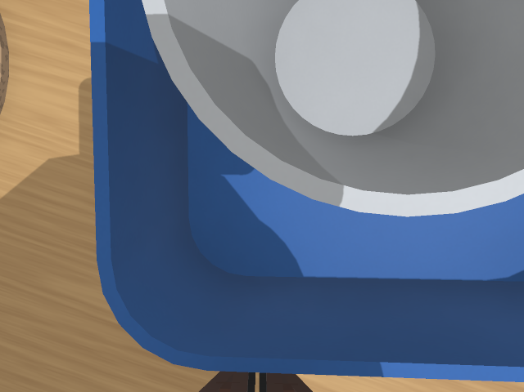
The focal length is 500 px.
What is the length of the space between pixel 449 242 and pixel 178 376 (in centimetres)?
9.7

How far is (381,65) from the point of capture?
0.144 metres

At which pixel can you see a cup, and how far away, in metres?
[364,85], 0.145 metres

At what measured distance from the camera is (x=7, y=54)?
159mm

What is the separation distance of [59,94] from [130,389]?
100mm

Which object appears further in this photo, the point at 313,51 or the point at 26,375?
the point at 26,375

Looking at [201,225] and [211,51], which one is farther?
[201,225]

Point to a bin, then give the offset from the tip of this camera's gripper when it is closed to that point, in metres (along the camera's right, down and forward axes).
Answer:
[278, 250], offset (0.006, -0.025, 0.036)

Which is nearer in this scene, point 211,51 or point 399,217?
point 211,51

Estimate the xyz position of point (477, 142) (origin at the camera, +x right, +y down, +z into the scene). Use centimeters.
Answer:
(3.8, -0.9, 8.7)

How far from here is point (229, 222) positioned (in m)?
0.156

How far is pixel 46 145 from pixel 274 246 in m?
0.081

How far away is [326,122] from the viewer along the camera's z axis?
14.6 centimetres

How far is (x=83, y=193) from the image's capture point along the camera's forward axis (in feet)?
0.532

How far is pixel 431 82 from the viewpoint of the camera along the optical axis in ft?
0.465

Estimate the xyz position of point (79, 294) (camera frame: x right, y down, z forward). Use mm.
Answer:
(-61, 33, 165)

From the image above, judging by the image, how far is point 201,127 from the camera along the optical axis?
0.154m

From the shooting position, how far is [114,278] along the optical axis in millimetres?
94

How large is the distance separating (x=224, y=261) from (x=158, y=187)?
0.042 m
